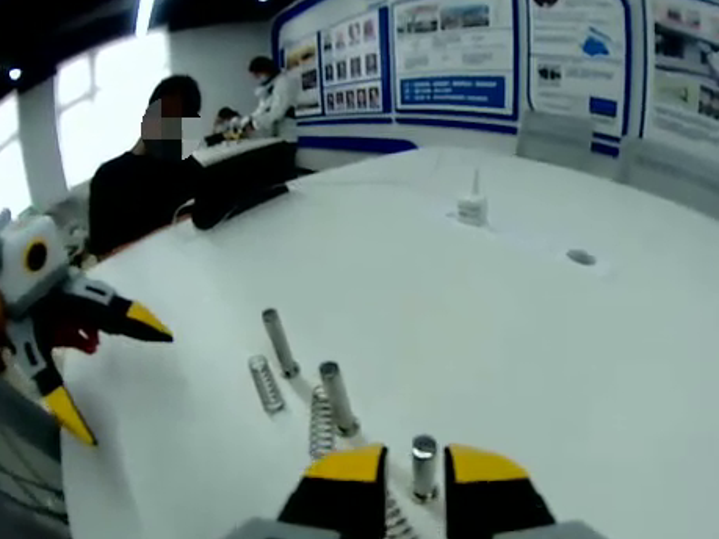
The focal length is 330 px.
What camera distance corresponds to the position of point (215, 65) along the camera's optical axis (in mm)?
3633

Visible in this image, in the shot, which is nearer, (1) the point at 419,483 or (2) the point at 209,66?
(1) the point at 419,483

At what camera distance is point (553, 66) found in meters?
1.511

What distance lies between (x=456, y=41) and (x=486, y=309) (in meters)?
2.498

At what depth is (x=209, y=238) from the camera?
21.48 inches

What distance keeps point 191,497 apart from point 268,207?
1.855ft

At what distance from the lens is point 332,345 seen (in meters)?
0.272

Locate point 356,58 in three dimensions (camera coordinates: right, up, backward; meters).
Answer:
(-0.124, 2.141, -2.869)

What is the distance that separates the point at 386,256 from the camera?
400 millimetres

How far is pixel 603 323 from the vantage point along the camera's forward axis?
0.793 ft

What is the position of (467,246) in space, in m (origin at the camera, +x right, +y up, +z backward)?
(0.136, 0.030, -0.400)

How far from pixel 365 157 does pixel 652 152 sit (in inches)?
117.79

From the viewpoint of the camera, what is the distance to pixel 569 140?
147.7cm

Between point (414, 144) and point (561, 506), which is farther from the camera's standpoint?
point (414, 144)

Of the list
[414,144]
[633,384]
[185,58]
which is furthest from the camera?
[185,58]

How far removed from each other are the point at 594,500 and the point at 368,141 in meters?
3.426

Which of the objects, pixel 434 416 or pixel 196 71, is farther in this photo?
pixel 196 71

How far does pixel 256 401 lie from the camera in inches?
8.92

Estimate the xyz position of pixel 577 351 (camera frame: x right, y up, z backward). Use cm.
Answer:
(17.6, -6.6, -22.0)

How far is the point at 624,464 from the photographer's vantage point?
0.416 feet

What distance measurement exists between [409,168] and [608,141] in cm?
155.6

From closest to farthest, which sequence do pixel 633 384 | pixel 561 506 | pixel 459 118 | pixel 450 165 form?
pixel 561 506 → pixel 633 384 → pixel 450 165 → pixel 459 118

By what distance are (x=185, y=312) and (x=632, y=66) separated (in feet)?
7.246
